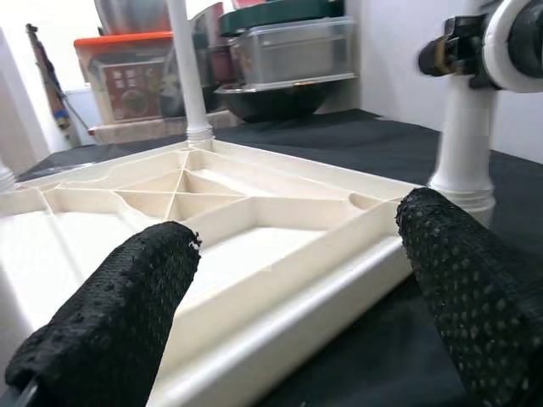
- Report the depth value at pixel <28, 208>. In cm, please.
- Looks like 42.3 cm.
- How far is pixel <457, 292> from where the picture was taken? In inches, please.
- About 2.8 in from the camera.
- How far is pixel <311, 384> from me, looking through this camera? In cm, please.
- Estimated at 17.2 cm.
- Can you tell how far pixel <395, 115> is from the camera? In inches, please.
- Estimated at 30.0 in.
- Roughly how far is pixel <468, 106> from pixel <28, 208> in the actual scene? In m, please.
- I'd say 0.478 m.
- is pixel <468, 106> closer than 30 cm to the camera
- yes
